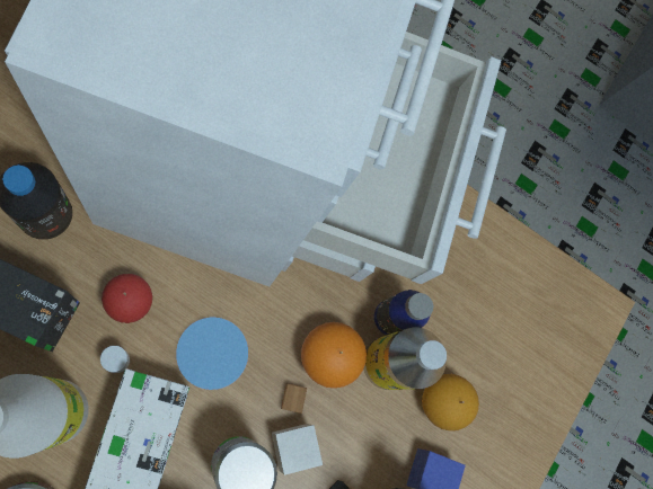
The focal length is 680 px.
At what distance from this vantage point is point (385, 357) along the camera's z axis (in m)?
0.791

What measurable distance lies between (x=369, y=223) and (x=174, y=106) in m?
0.322

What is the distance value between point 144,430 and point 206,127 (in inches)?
16.96

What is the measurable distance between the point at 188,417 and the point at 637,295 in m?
1.357

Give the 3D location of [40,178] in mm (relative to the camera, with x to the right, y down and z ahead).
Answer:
(-317, -73, 745)

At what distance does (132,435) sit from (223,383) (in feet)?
0.439

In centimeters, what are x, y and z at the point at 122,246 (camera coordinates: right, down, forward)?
(-26.0, 0.2, 86.5)

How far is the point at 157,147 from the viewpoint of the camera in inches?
20.11

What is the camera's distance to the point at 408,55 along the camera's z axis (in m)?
0.654

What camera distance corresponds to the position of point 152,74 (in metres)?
0.463

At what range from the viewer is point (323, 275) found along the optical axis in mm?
908

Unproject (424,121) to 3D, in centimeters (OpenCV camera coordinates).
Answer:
(11.1, -14.0, 77.7)

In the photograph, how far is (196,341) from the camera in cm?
85.3

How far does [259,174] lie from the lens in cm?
49.8

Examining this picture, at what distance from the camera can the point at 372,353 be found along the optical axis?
0.849 m

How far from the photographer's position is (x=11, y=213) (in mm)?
747
